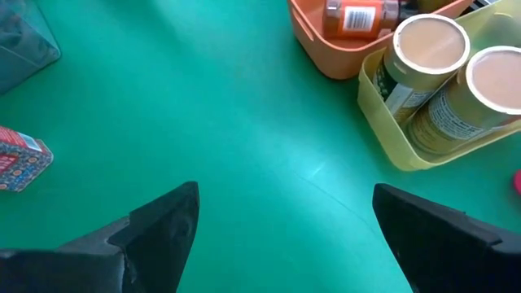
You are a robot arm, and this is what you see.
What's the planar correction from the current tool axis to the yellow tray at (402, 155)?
The in-plane displacement from the gripper axis to the yellow tray at (402, 155) amounts to 12.6cm to the right and 4.4cm down.

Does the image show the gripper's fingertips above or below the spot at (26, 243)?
The gripper's fingertips appear above the spot at (26, 243) in the image.

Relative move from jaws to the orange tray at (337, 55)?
The displacement from the fingertips to the orange tray at (337, 55) in the end-effector frame is 6.4cm to the right, 4.8cm up and 19.4cm forward.

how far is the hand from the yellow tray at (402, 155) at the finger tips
The yellow tray at (402, 155) lies roughly 19.9cm from the fingertips.

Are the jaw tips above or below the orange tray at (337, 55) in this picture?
In the picture, the jaw tips are below the orange tray at (337, 55).

